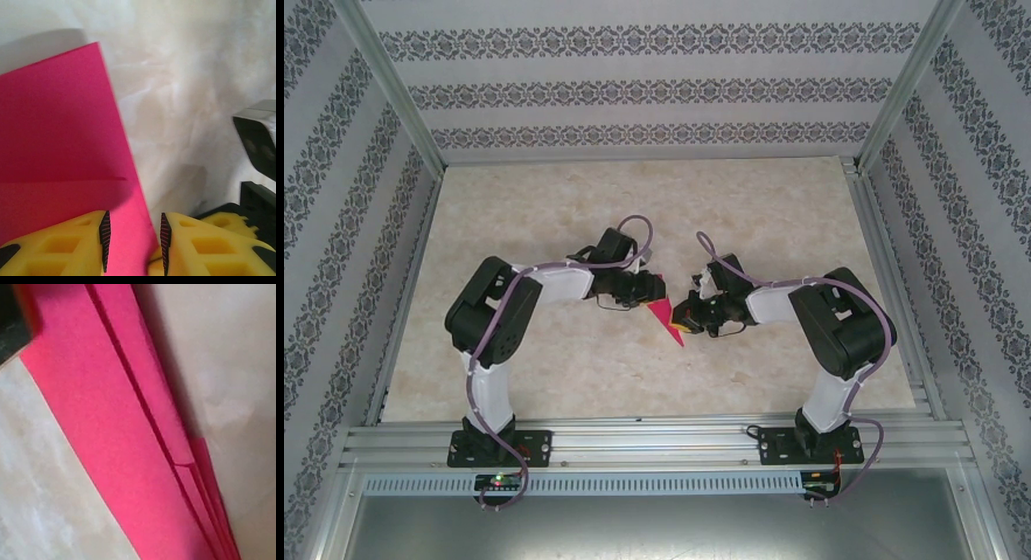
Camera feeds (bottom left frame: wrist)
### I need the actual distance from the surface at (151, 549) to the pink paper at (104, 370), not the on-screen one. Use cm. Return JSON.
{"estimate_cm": 4.1}

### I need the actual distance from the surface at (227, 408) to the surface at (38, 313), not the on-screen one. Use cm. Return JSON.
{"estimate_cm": 4.7}

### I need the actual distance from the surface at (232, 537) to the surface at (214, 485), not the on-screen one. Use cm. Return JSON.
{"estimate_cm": 1.0}

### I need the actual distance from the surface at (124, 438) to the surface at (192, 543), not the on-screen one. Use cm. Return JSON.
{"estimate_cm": 2.3}

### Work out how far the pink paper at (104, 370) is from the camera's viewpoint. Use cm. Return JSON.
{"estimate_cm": 8.8}

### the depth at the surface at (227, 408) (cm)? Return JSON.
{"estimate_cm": 6.9}

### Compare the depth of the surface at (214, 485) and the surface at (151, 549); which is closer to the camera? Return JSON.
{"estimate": "surface at (214, 485)"}

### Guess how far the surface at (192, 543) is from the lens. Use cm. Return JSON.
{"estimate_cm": 8.8}

